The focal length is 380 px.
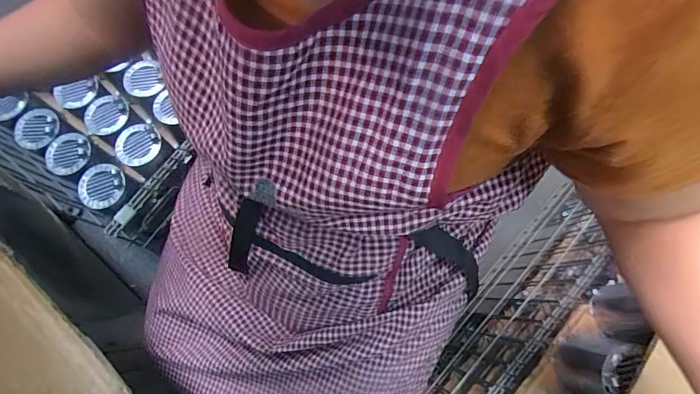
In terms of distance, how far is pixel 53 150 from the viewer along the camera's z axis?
682 millimetres

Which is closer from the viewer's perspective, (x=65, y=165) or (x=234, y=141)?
(x=234, y=141)

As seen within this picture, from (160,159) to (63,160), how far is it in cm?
16.5

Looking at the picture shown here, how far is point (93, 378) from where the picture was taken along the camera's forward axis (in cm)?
32.2

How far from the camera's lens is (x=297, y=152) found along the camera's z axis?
0.255 metres

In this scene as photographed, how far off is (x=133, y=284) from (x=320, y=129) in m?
1.061

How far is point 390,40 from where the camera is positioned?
19.4cm

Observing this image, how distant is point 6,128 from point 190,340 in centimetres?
54.9

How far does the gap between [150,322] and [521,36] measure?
565 millimetres

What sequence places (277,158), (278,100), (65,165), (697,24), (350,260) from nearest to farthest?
1. (697,24)
2. (278,100)
3. (277,158)
4. (350,260)
5. (65,165)

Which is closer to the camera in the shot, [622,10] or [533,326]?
[622,10]

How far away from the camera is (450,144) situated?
8.02 inches

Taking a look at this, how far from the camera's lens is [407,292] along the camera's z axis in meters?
0.433

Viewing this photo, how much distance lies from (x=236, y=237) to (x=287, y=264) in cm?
6.2

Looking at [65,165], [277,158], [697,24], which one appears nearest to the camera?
[697,24]

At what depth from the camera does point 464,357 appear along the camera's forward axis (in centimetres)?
83.6

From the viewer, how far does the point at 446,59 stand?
0.594 feet

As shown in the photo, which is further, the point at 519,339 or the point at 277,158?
the point at 519,339

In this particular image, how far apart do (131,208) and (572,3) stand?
73.5cm

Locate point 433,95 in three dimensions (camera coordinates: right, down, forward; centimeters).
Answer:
(4.0, -4.9, 19.0)

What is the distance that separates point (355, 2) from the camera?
0.644ft

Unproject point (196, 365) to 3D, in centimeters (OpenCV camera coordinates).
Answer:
(-21.0, 23.1, 50.0)

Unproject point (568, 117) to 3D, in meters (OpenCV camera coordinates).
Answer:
(0.103, -0.037, 0.187)
